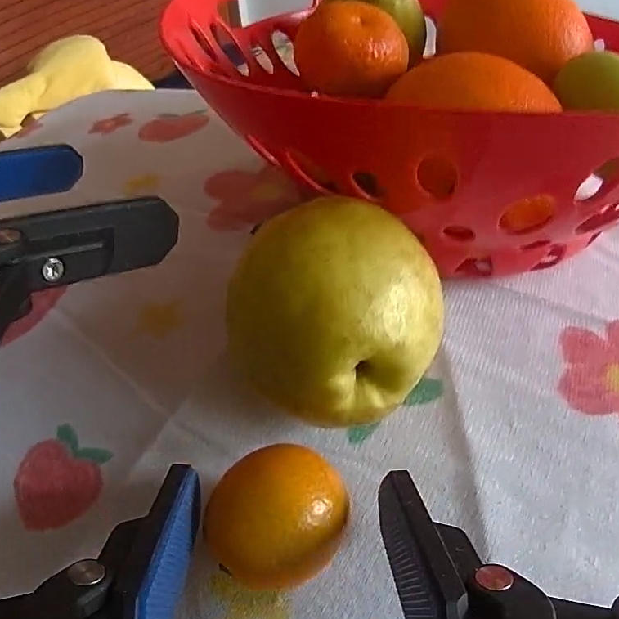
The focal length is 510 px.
From this view, does the small orange at (x=276, y=513) appear wider than 70 mm? Return a boolean.
false

As the camera sees it, how much left or right, up or down, and forward or back does the yellow pear at (x=334, y=307) need to travel to get to the small orange at (x=276, y=513)? In mm, please.
left: 13; down: 45; back: 6

